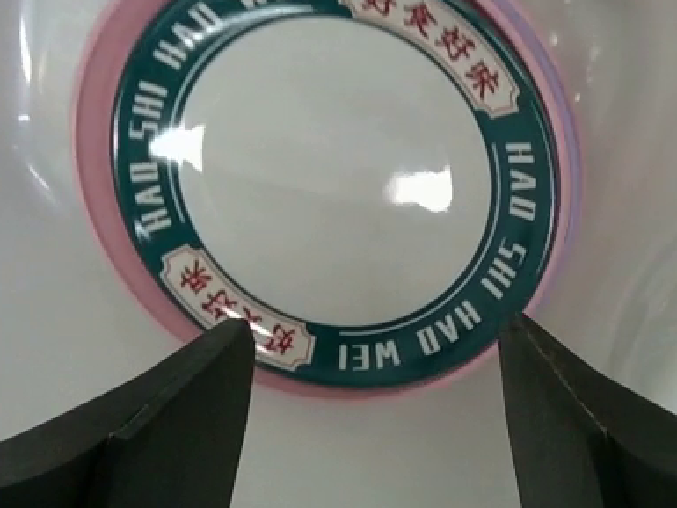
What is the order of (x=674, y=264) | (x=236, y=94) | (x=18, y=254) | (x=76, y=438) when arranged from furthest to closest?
(x=18, y=254) → (x=236, y=94) → (x=674, y=264) → (x=76, y=438)

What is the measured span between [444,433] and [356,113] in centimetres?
16.4

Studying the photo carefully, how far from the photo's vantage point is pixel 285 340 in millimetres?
326

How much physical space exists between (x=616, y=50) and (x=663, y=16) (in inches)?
0.81

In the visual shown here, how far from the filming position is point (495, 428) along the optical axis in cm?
32.6

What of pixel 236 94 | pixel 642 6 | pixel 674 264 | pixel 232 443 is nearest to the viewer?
pixel 232 443

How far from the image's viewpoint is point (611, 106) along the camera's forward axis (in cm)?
26.7

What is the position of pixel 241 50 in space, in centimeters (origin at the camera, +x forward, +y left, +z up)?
(29.8, 4.1, 8.7)

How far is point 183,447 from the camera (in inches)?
4.07

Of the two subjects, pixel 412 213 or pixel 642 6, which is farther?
pixel 412 213

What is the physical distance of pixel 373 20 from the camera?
0.274 m

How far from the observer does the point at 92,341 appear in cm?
37.6

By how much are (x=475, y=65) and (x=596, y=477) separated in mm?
216

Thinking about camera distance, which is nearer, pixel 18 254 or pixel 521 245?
pixel 521 245

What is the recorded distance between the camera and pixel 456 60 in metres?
0.269

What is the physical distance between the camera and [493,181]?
27.7 centimetres

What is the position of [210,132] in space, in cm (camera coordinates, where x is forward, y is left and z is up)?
(31.9, 5.7, 5.5)

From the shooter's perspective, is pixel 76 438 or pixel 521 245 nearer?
pixel 76 438

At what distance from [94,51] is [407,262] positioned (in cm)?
15.7

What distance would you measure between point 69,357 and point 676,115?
304mm

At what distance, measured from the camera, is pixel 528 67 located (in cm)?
25.1

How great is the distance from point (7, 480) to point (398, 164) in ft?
0.806

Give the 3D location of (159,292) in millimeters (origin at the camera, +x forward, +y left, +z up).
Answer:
(323, 80, -17)
